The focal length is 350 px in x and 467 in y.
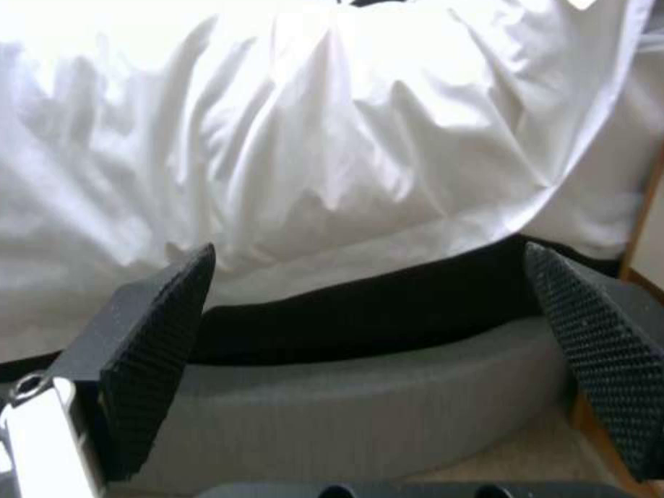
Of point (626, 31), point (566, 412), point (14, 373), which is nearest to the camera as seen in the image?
point (626, 31)

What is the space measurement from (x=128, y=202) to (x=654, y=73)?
618 mm

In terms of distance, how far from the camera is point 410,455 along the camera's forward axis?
0.538m

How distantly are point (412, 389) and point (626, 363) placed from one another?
425 mm

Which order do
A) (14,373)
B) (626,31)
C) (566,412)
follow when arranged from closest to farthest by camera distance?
(626,31), (14,373), (566,412)

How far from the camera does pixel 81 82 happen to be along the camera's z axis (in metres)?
0.311

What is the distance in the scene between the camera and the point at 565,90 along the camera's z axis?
0.324m

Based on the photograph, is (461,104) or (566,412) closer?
(461,104)

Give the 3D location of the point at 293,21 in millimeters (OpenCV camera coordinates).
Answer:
(-37, -166, 339)

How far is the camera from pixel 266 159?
0.339 meters

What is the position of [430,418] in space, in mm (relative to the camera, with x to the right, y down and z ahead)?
(145, 187, 508)

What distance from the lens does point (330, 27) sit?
341mm

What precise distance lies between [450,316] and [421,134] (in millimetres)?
224

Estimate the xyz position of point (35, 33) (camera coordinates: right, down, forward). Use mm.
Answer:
(-258, -141, 307)

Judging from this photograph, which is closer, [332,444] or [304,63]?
[304,63]

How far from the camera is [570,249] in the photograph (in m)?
0.489

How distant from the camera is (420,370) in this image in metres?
0.486

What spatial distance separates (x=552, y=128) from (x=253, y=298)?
1.112 ft

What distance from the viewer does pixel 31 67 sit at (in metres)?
0.306

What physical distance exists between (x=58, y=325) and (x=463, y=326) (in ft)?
1.642

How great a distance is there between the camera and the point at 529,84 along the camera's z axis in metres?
0.327

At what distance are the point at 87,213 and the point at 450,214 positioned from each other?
0.361 m

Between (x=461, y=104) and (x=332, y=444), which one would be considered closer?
(x=461, y=104)
